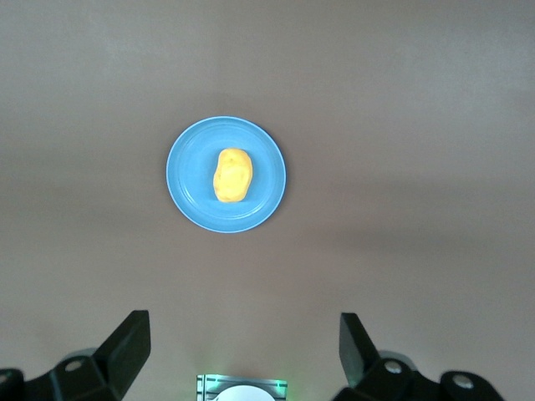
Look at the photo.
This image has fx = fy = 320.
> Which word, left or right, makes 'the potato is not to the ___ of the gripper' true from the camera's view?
Right
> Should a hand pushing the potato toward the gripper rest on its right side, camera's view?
No
